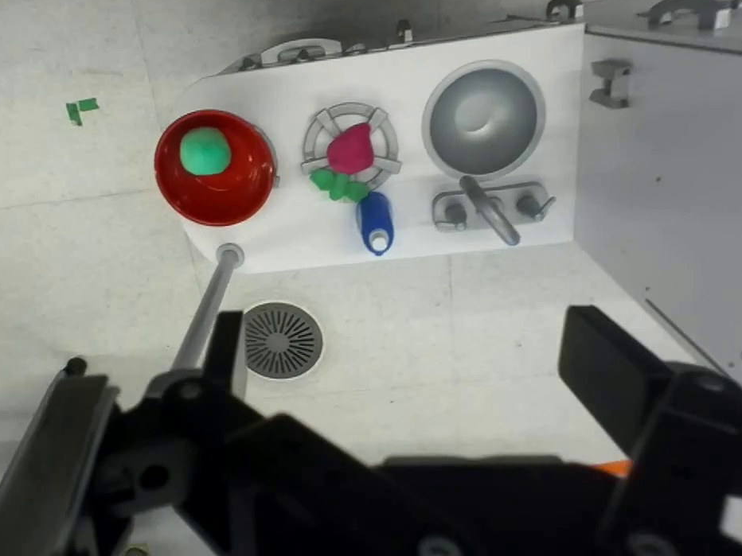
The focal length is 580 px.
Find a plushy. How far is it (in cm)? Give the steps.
Location: (205, 151)
Edges: (179, 153), (230, 149)
Size in pixels = sqrt((230 - 179)^2 + (153 - 149)^2) = 51 px
Physical size: about 6.6 cm
Distance = focal length * physical size / size in pixels = 580 * 6.6 / 51 = 75.1 cm
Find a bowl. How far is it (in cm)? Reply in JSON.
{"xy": [238, 185], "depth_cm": 81.3}
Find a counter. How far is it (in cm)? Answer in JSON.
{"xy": [294, 239], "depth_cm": 86.8}
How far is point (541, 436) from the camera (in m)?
1.521
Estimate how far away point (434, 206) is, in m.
0.830
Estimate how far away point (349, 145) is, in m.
0.760
